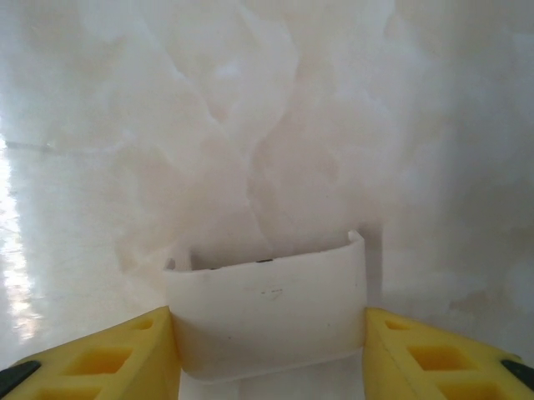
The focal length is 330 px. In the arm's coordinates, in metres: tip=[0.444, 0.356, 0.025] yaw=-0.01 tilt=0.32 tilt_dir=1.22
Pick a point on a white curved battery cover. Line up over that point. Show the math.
White curved battery cover: pixel (267, 312)
Where the gripper would land: (269, 327)
Offset right in the image ~ -0.002 m
Offset up in the image ~ 0.008 m
Image right, in the arm's axes = (cos(yaw), sin(yaw)) = (cos(-0.01), sin(-0.01)) = (1.000, -0.010)
Image up, in the arm's axes = (-sin(yaw), cos(yaw)) = (0.010, 1.000)
Move = offset right * image right + offset up * image up = -0.002 * (1.000, -0.010) + 0.008 * (0.010, 1.000) = (-0.002, 0.008) m
Target = tip + move = (0.444, 0.356) + (-0.002, 0.008) = (0.442, 0.364) m
Length of the move = sqrt((-0.002)**2 + 0.008**2) = 0.008 m
Lined up to begin with (within 0.02 m)? 0.008 < 0.02, so yes
